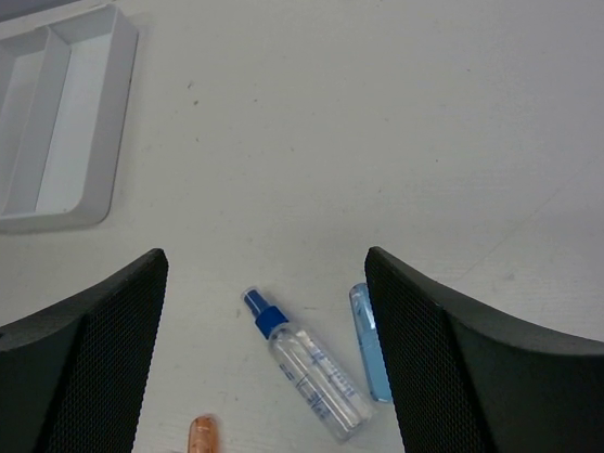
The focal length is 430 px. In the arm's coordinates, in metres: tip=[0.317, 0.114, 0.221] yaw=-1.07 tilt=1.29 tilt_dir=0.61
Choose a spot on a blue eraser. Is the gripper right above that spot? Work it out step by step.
Blue eraser: at (370, 345)
Going straight down, the gripper lands at: (363, 319)
Offset right in the picture ≈ 0.003 m
Offset up in the picture ≈ -0.019 m
Picture right, in the arm's axes = (cos(yaw), sin(yaw)) = (cos(-1.07), sin(-1.07)) = (0.480, -0.877)
Picture up, in the arm's axes = (-sin(yaw), cos(yaw)) = (0.877, 0.480)
Move = offset right × picture right + offset up × picture up = 0.003 × (0.480, -0.877) + (-0.019) × (0.877, 0.480) = (-0.015, -0.012) m
New position = tip + move = (0.317, 0.114) + (-0.015, -0.012) = (0.302, 0.102) m
Length of the move = √((-0.015)² + (-0.012)²) = 0.019 m
Lined up (within 0.02 m)? 0.019 < 0.02, so yes
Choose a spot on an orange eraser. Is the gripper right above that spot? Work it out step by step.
Orange eraser: at (201, 435)
Going straight down, the gripper lands at: (363, 319)
Offset right in the picture ≈ -0.133 m
Offset up in the picture ≈ -0.083 m
Picture right, in the arm's axes = (cos(yaw), sin(yaw)) = (cos(-1.07), sin(-1.07)) = (0.480, -0.877)
Picture up, in the arm's axes = (-sin(yaw), cos(yaw)) = (0.877, 0.480)
Move = offset right × picture right + offset up × picture up = -0.133 × (0.480, -0.877) + (-0.083) × (0.877, 0.480) = (-0.137, 0.077) m
New position = tip + move = (0.317, 0.114) + (-0.137, 0.077) = (0.180, 0.191) m
Length of the move = √((-0.137)² + 0.077²) = 0.157 m
Lined up (within 0.02 m)? 0.157 ≥ 0.02, so no
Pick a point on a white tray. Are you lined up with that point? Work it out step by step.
White tray: at (115, 123)
Going straight down, the gripper lands at: (363, 319)
Offset right in the picture ≈ -0.257 m
Offset up in the picture ≈ 0.224 m
Picture right, in the arm's axes = (cos(yaw), sin(yaw)) = (cos(-1.07), sin(-1.07)) = (0.480, -0.877)
Picture up, in the arm's axes = (-sin(yaw), cos(yaw)) = (0.877, 0.480)
Move = offset right × picture right + offset up × picture up = -0.257 × (0.480, -0.877) + 0.224 × (0.877, 0.480) = (0.073, 0.333) m
New position = tip + move = (0.317, 0.114) + (0.073, 0.333) = (0.390, 0.447) m
Length of the move = √(0.073² + 0.333²) = 0.341 m
Lined up (within 0.02 m)? 0.341 ≥ 0.02, so no
